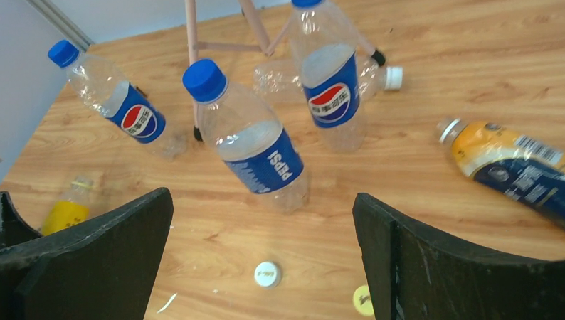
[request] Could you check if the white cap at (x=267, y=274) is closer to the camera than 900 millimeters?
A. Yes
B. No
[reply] A
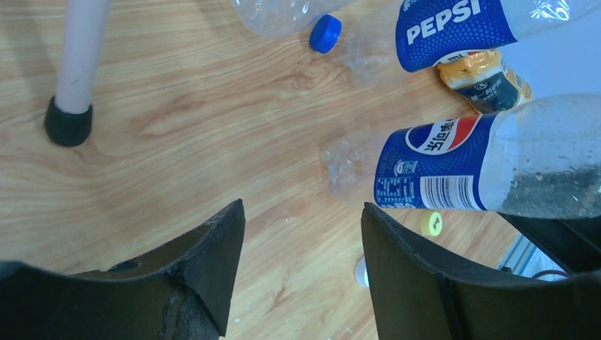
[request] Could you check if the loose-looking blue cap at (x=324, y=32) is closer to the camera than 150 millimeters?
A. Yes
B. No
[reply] B
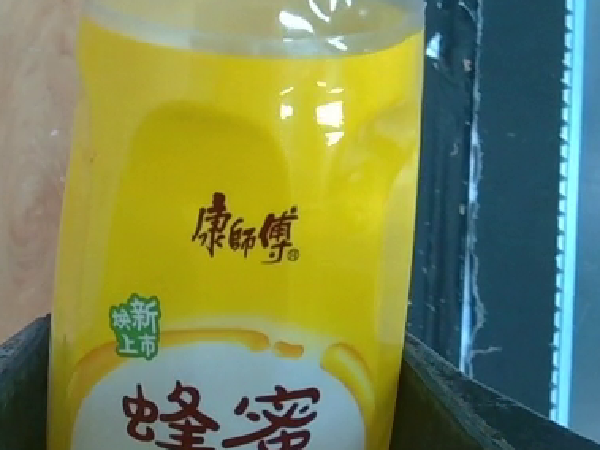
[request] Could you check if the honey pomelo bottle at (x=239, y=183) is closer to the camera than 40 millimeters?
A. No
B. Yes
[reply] A
